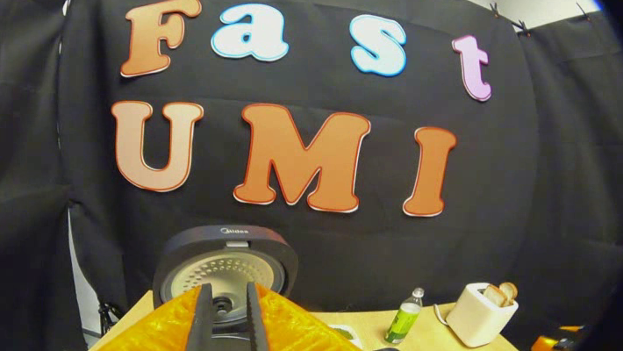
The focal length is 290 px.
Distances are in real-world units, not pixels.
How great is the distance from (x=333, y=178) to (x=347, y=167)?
0.173ft

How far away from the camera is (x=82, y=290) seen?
771 millimetres

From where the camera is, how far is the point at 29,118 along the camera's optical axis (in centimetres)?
52.2

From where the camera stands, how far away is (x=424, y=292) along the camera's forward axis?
2.970 feet

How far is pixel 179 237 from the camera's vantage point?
348 mm

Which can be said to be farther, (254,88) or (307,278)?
(307,278)

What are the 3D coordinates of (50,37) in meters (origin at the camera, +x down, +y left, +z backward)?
(-0.585, 0.877, -0.550)

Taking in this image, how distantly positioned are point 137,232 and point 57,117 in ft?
1.913

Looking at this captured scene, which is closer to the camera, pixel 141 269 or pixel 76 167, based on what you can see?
pixel 76 167

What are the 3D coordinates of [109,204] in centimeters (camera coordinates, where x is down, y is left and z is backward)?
(13.4, 72.6, -82.4)

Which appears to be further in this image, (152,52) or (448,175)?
(448,175)

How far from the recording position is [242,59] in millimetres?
745

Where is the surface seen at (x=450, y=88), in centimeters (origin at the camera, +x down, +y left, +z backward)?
(-31.5, -49.9, -83.6)

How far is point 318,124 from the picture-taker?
78.1 centimetres

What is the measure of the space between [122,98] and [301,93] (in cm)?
57.7

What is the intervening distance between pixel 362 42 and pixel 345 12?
0.131 metres

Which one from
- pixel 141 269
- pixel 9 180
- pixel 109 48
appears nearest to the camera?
pixel 9 180

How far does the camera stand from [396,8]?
2.591 feet

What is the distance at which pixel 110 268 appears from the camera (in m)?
0.861

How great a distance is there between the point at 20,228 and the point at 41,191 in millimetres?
171

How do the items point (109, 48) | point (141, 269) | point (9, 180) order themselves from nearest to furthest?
point (9, 180)
point (109, 48)
point (141, 269)

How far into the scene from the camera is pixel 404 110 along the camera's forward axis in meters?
0.819

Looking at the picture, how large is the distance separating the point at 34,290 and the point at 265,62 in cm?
115.8
